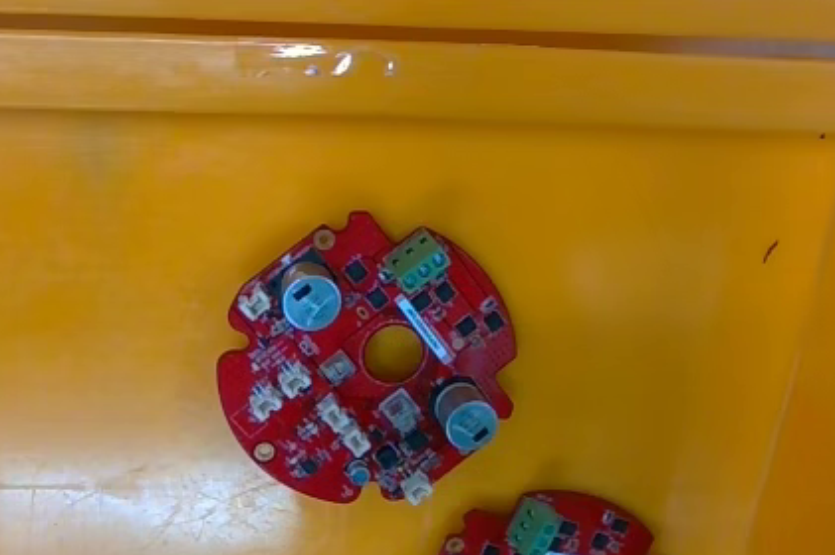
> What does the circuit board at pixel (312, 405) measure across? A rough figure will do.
I'd put it at 4 in.
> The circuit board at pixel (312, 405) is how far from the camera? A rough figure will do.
The camera is 9 in from the circuit board at pixel (312, 405).
